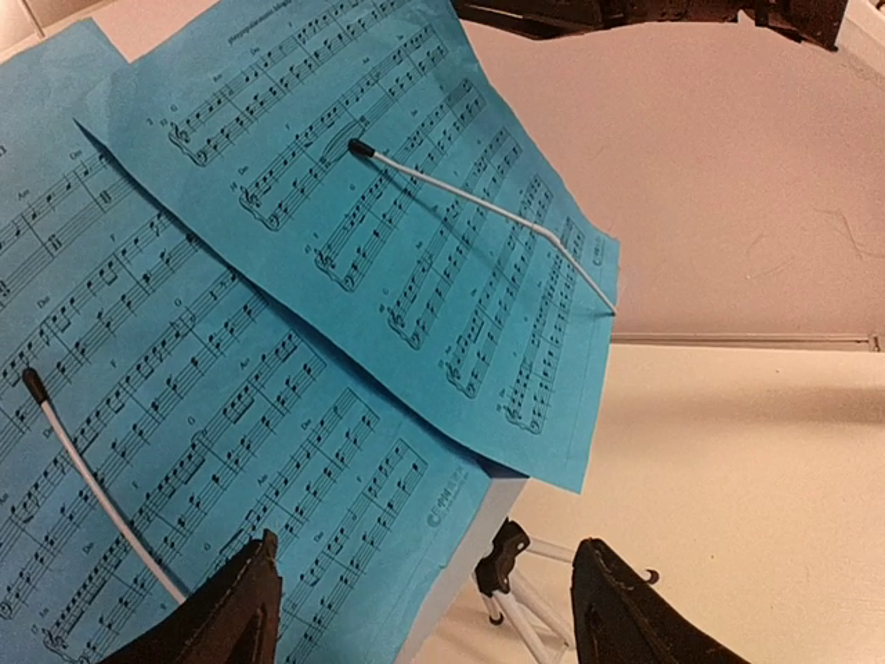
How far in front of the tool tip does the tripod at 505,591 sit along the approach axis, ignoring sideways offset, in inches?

5.6 in along the approach axis.

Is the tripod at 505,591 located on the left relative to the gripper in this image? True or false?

False.

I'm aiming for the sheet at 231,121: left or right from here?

The sheet at 231,121? left.

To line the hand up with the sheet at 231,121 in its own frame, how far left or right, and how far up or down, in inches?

You'd move 3.4 in left and 3.6 in up.

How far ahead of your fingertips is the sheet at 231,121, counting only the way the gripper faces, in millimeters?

136 mm from the fingertips.

